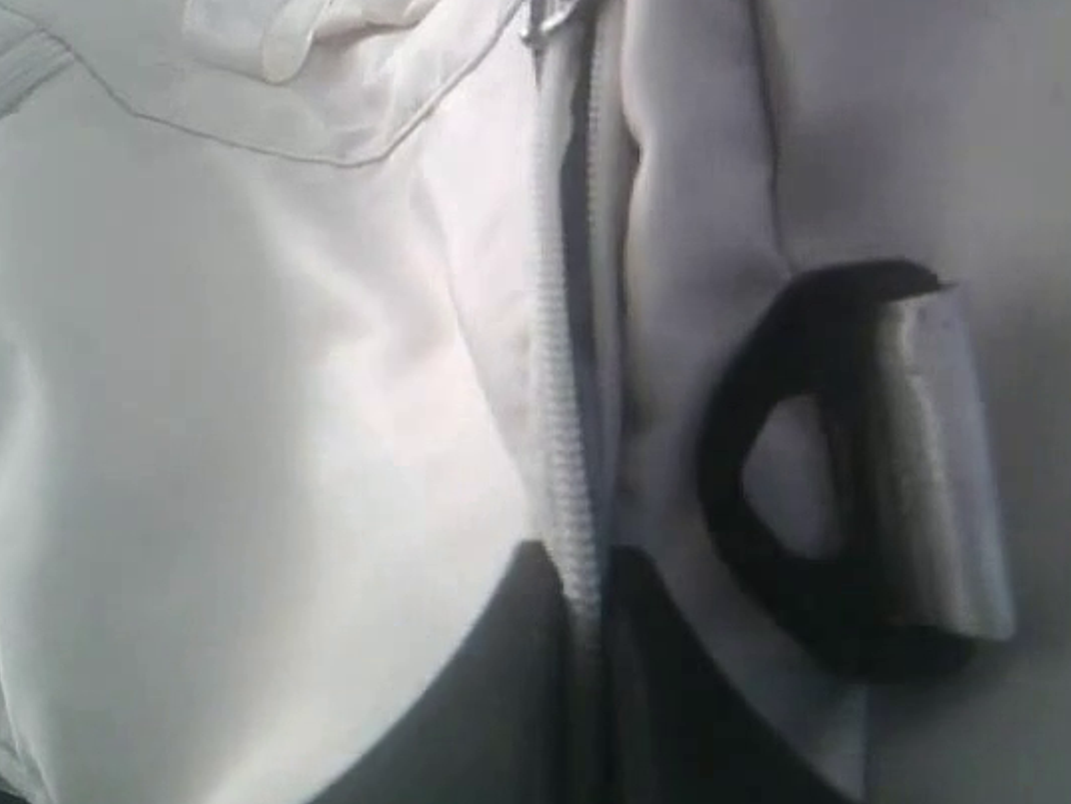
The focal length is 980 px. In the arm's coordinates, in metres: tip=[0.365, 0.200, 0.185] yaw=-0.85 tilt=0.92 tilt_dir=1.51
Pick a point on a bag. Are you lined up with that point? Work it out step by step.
Bag: pixel (410, 267)
Where the gripper would land, going straight down: (719, 622)
Offset right in the image ≈ -0.124 m
Offset up in the image ≈ 0.090 m
Image right, in the arm's axes = (cos(yaw), sin(yaw)) = (cos(-0.85), sin(-0.85)) = (0.660, -0.751)
Image up, in the arm's axes = (-sin(yaw), cos(yaw)) = (0.751, 0.660)
Move = offset right × image right + offset up × image up = -0.124 × (0.660, -0.751) + 0.090 × (0.751, 0.660) = (-0.014, 0.153) m
New position = tip + move = (0.365, 0.200) + (-0.014, 0.153) = (0.351, 0.353) m
Distance to move = √((-0.014)² + 0.153²) = 0.154 m
Lined up (within 0.02 m)? 0.154 ≥ 0.02, so no
